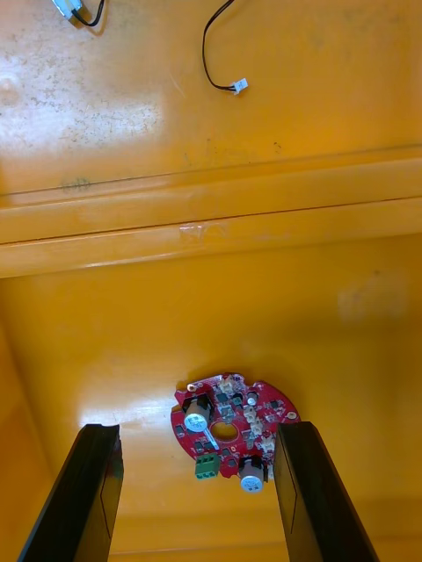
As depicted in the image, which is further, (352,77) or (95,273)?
(95,273)

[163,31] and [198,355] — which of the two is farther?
[198,355]

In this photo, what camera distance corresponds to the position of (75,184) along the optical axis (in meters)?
0.204

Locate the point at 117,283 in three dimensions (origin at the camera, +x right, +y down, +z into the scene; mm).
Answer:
(-55, 7, 223)

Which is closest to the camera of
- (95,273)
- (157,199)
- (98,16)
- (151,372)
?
(157,199)

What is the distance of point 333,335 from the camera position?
0.753 feet

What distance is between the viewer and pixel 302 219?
0.467ft

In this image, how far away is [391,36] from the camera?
0.178m

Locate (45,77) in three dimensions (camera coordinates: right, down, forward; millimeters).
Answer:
(-86, -107, 187)

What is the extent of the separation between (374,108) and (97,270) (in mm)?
188

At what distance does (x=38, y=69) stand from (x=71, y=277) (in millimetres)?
119

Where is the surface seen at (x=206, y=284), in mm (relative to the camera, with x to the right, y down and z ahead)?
(2, 8, 221)

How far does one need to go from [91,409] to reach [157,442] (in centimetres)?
5.6

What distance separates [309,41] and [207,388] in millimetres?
215

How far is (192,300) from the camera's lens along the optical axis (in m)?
0.225

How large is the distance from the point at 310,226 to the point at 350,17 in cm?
12.1

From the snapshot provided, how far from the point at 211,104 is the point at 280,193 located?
0.272 feet

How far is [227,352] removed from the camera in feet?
0.773

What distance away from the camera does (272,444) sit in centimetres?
24.2

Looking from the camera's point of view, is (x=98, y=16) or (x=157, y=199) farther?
(x=98, y=16)

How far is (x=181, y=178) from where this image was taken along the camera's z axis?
19.8 cm

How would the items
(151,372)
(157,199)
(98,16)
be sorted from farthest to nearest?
(151,372) → (98,16) → (157,199)

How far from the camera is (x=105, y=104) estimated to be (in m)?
0.191
